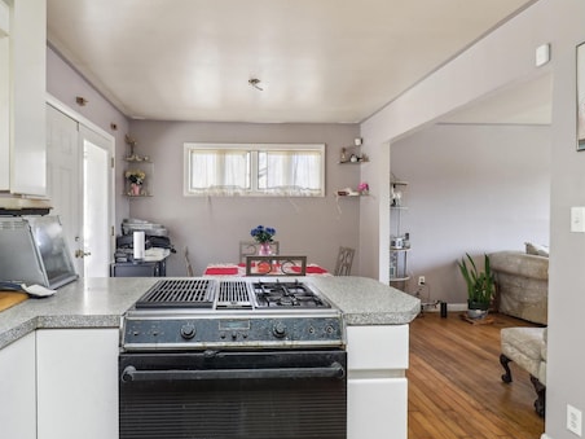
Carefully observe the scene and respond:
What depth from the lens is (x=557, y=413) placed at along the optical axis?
2146 millimetres

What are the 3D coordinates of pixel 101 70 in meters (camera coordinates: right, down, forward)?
(-1.60, -1.24, 3.15)

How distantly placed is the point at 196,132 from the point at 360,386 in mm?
4234

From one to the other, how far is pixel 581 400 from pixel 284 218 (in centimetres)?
360

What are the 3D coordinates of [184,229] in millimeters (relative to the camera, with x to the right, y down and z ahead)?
(-1406, 136, 4911)

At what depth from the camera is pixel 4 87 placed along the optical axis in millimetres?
1530

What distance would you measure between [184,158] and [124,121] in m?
0.83

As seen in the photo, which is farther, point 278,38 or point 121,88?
point 121,88

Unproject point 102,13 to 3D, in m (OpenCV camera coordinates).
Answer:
(-1.14, -1.23, 2.27)

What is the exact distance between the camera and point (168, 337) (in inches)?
47.9

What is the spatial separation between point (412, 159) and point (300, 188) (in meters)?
1.51

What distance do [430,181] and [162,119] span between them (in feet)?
11.7

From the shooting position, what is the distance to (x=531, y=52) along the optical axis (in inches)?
94.3

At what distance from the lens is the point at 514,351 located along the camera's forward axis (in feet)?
9.26

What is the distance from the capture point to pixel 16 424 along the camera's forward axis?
3.60ft

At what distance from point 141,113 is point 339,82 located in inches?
93.6

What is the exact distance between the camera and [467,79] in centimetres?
302

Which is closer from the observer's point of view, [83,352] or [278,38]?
[83,352]

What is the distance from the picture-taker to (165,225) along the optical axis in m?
4.87

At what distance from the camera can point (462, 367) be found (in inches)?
134

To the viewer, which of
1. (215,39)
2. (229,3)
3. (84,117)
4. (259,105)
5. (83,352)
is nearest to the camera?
(83,352)

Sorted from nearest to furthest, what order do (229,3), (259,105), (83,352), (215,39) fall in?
1. (83,352)
2. (229,3)
3. (215,39)
4. (259,105)

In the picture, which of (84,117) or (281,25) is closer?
(281,25)
